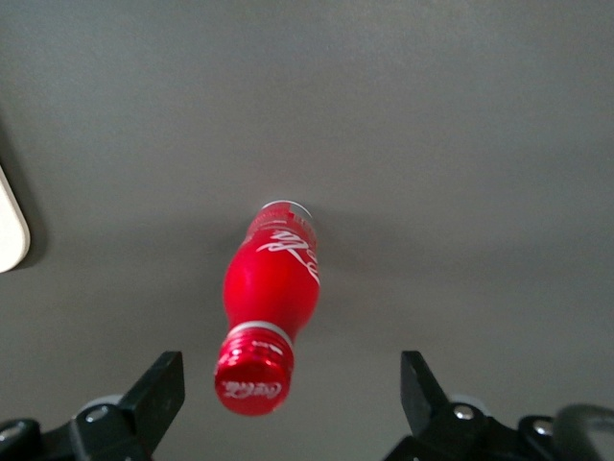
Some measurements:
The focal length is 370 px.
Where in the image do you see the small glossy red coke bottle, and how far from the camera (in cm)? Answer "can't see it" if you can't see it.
(271, 296), 15 cm
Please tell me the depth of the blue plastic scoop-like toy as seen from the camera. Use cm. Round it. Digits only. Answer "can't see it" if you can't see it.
can't see it
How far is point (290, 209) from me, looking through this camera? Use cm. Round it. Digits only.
27
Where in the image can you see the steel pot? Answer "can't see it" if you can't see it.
can't see it
